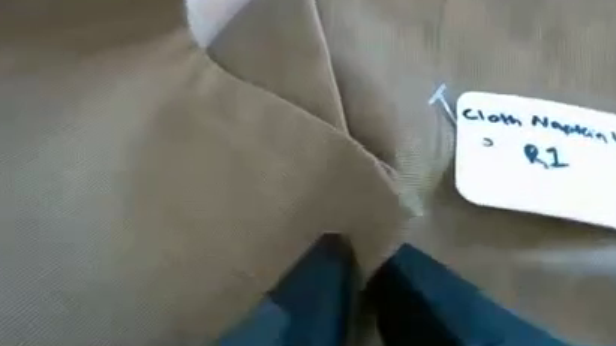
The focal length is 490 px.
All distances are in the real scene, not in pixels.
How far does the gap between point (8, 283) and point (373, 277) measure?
3.30 inches

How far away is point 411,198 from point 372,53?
42 mm

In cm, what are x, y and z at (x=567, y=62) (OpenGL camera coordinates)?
(6.8, 2.9, -12.5)

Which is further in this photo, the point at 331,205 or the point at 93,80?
the point at 93,80

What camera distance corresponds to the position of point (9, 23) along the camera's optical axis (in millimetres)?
136

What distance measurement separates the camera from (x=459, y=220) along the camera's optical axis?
11.1 cm

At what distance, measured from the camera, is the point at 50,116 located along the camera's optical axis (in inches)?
5.09

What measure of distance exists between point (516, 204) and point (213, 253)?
0.07m

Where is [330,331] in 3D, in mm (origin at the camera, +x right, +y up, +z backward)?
(3, -23, -71)

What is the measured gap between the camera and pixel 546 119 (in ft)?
0.39

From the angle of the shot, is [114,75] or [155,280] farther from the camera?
[114,75]

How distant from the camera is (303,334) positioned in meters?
0.06

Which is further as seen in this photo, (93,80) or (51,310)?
(93,80)

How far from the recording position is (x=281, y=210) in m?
0.12

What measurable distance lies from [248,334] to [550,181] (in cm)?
8.1

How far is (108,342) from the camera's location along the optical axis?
0.358ft

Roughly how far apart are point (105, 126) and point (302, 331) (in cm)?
8.8

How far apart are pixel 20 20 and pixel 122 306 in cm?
8.4

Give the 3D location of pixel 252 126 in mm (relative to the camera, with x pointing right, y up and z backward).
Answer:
(-14, 12, -124)

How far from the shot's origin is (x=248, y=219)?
0.379 ft

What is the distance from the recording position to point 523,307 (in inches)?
4.10
